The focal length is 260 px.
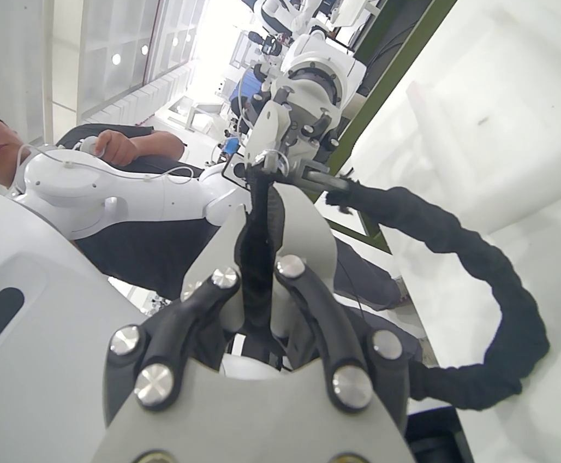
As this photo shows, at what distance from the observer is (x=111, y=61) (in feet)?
14.149

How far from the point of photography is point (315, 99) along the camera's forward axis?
23.5 cm

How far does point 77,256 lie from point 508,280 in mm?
394

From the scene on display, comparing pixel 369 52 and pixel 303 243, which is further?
pixel 369 52

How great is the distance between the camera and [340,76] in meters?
0.271

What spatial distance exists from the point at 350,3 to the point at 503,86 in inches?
101.28

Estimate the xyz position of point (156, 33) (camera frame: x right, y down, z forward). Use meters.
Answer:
(-2.539, -4.095, 4.796)

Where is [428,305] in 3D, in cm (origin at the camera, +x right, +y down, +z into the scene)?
(16.4, 8.2, 30.6)

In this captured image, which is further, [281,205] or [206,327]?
[281,205]

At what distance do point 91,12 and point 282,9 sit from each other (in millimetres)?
3816

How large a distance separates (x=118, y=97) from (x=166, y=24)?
182.5 cm

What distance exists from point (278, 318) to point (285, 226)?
34 mm

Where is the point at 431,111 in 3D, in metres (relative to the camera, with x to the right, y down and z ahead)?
(0.196, -0.155, 0.338)

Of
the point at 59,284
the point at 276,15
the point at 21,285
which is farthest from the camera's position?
the point at 276,15

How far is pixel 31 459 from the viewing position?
182 mm

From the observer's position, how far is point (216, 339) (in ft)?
0.275

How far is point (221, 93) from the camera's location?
5.367m

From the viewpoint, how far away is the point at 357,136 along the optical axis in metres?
0.706

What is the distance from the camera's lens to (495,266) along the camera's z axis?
6.63 inches

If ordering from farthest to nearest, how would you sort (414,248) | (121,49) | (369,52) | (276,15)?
(121,49) → (276,15) → (369,52) → (414,248)

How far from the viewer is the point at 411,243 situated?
1.174ft

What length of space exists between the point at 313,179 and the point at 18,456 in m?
0.305

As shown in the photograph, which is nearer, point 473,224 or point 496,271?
point 496,271
